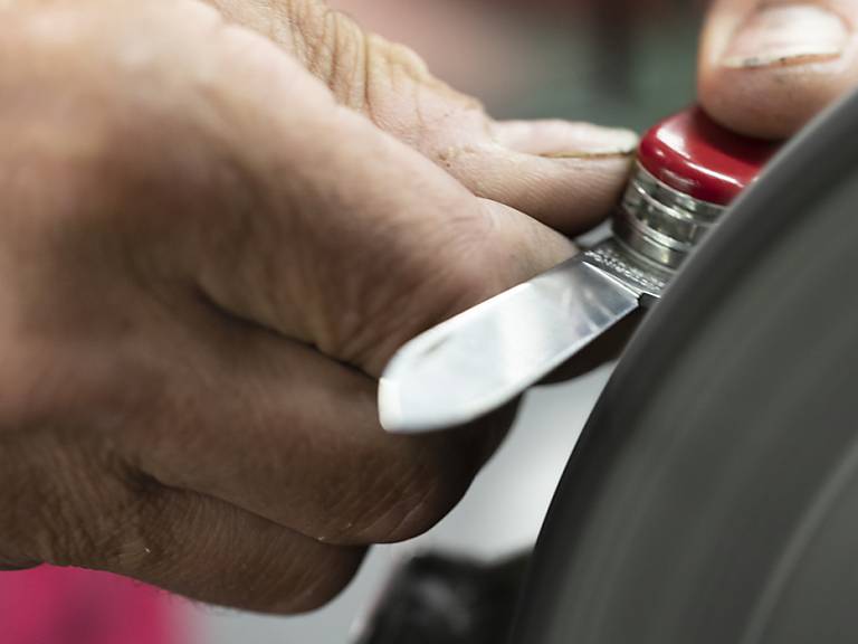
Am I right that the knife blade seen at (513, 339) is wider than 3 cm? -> No.
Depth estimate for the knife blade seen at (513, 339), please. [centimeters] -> Approximately 23.4 cm.
